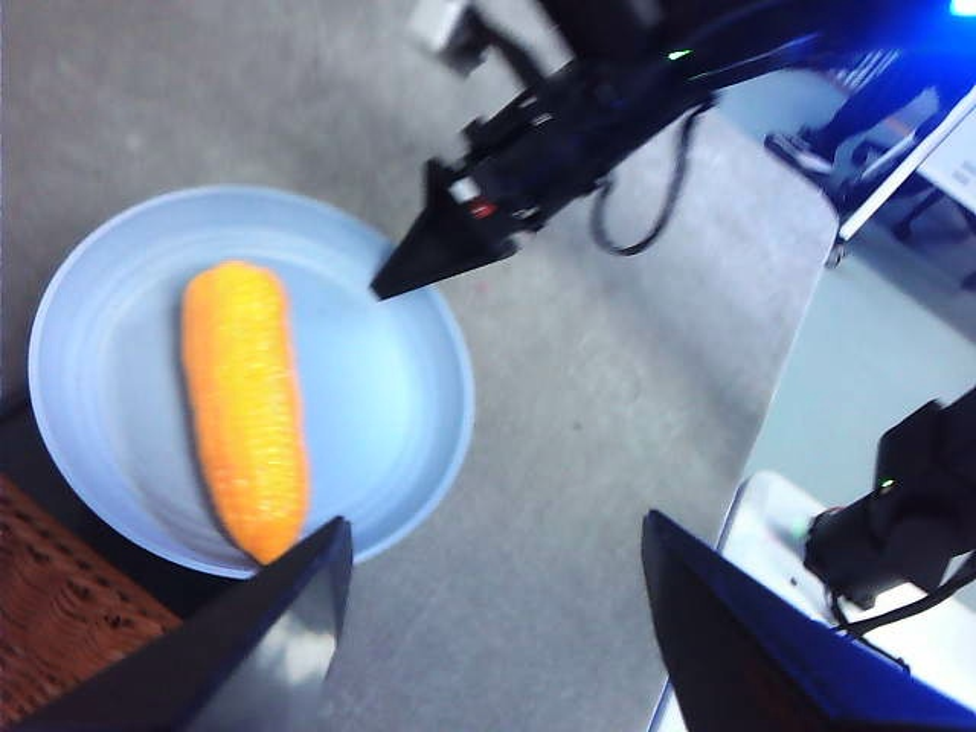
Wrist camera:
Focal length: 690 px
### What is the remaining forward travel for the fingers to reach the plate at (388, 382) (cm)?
30.6cm.

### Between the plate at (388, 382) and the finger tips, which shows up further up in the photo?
The plate at (388, 382).

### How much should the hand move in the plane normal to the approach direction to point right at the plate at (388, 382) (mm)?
Left 72mm and down 93mm.

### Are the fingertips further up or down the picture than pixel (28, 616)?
Up.

